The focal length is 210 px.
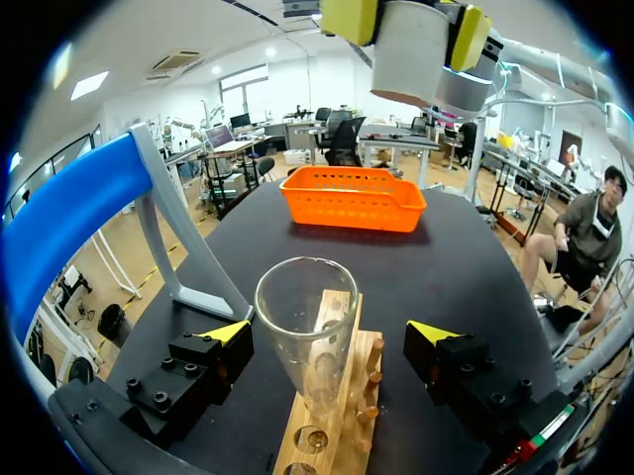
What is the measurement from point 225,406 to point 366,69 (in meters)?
5.485

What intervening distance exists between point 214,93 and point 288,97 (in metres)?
2.406

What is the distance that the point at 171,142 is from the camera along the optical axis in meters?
1.914

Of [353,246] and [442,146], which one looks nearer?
[353,246]

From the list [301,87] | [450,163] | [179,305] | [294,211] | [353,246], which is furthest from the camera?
[301,87]

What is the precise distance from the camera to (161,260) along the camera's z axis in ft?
0.770

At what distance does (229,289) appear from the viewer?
23.5 cm

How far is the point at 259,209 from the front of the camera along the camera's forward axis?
521mm

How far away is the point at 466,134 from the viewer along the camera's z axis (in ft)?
9.837

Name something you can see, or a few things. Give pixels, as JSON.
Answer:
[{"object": "clear glass test tube", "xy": [306, 326]}, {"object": "stopper", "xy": [408, 54]}]

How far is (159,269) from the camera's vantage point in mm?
241

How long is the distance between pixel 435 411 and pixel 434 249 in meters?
0.291

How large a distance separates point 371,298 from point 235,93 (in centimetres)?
637.6

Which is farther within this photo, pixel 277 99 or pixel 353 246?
pixel 277 99

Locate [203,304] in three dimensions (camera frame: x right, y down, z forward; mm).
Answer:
(-186, 85, 269)

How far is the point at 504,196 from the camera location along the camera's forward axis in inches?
101.57

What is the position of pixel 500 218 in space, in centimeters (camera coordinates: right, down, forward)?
(201.0, -34.3, 181.9)

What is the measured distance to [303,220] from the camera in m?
0.446
